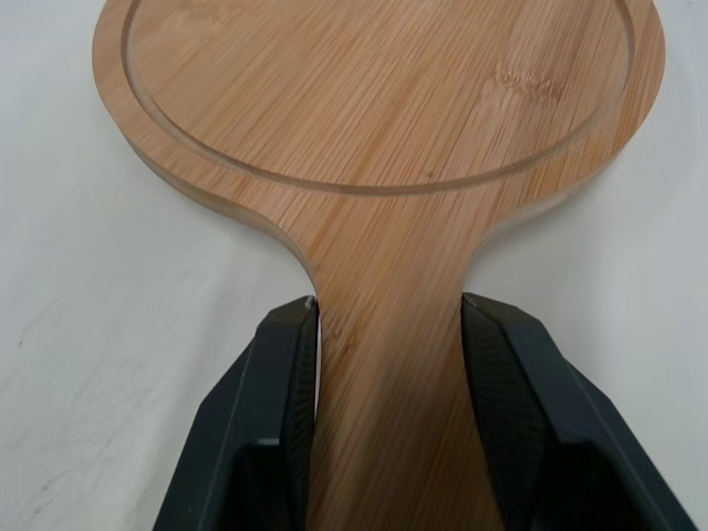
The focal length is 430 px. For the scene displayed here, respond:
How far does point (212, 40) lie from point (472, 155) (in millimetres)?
94

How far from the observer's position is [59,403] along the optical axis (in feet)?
0.354

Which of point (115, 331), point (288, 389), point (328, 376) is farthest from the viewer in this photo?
point (115, 331)

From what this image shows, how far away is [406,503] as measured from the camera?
83 millimetres

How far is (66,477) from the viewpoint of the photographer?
0.100 m

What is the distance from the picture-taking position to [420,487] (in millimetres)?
84

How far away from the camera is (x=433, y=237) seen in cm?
10.6

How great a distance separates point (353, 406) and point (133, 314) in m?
0.070

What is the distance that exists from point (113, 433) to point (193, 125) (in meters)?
0.085

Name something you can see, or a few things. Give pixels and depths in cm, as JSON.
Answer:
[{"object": "wooden peel", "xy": [376, 123], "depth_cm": 12.5}, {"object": "faint stamp", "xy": [533, 81], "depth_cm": 13.2}]

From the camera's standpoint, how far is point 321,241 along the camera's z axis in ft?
0.347

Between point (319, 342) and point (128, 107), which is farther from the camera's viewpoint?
point (128, 107)

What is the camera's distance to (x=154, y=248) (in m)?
0.130

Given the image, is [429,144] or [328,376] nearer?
[328,376]

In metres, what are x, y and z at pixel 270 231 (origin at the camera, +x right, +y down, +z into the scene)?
(-0.022, -0.010, 0.115)

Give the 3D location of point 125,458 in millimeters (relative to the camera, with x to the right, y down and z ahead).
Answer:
(-55, 45, 102)

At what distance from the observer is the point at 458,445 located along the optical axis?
8.6 cm

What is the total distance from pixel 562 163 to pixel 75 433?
14.3 cm
